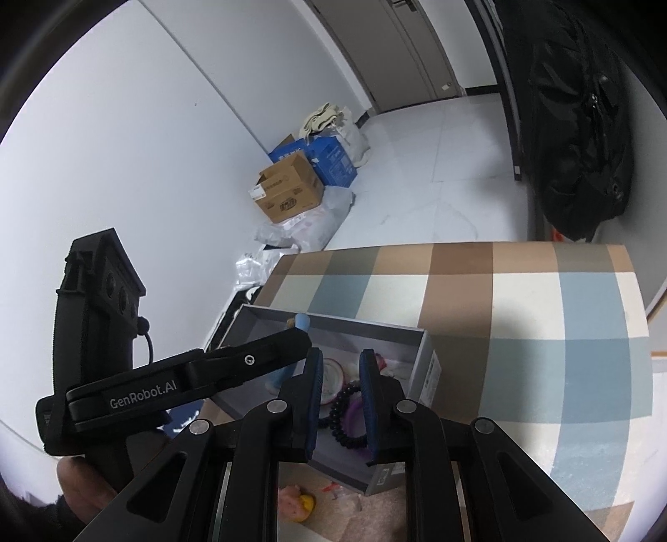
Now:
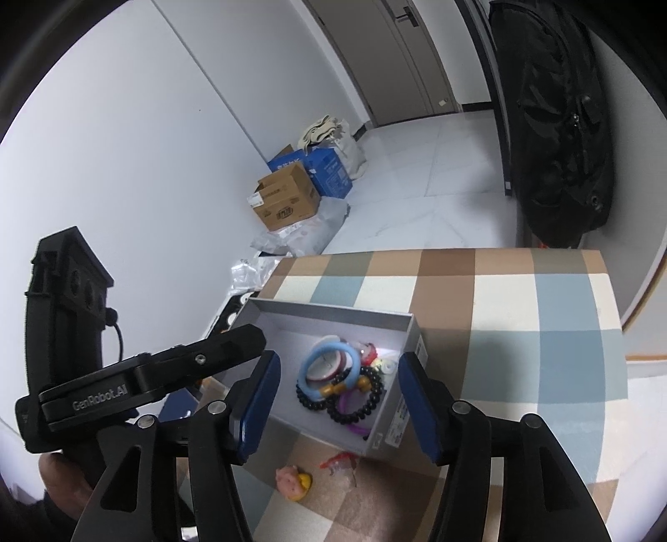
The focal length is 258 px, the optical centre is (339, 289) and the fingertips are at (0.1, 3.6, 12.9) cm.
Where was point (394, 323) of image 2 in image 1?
[406, 338]
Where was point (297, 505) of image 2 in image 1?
[301, 526]
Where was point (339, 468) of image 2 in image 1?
[343, 494]
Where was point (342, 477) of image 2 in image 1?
[347, 501]
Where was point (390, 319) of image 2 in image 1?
[400, 333]
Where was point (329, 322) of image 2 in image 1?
[333, 332]
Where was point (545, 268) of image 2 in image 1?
[569, 265]
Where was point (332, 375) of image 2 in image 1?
[336, 392]
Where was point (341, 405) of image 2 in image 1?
[347, 427]
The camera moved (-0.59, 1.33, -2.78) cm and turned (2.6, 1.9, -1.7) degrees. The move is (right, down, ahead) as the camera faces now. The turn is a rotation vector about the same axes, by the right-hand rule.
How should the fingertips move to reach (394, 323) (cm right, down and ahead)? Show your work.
Match in image 1: (406, 338)
Lens distortion: small
Without the rotation = (406, 338) rotated by (-2.6, -1.9, 1.7) degrees = (396, 352)
Parallax in y = 352 - 323 = 29 px
Pixels from centre = 352 - 289 = 63 px
Depth = (focal length · move down - pixels from centre · move ahead) / parallax = (258 · 1.33 - 63 · (-2.78)) / 29 = (343.14 - (-175.14)) / 29 = 518.28 / 29 = 17.9 cm
Right of the camera = (x - centre x) · depth / focal length = (394 - 339) · 17.9 / 258 = 3.8 cm
Down from the camera = (y - centre y) · depth / focal length = (323 - 289) · 17.9 / 258 = 2.4 cm
Offset = (right, down, depth) - fingertips = (3.8, 2.4, 17.9) - (0.1, 3.6, 12.9) = (3.7, -1.2, 5.0) cm
Between the fingers? no
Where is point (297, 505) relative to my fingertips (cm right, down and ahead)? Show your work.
Match in image 1: (301, 526)
Lens distortion: too large to triangulate
Depth by eye ≈ 15.7 cm
Right of the camera ≈ -3.5 cm
Down from the camera ≈ 18.0 cm
Offset = (right, down, depth) - fingertips = (-3.5, 18.0, 15.7) - (0.1, 3.6, 12.9) = (-3.6, 14.4, 2.8) cm
Between the fingers? no
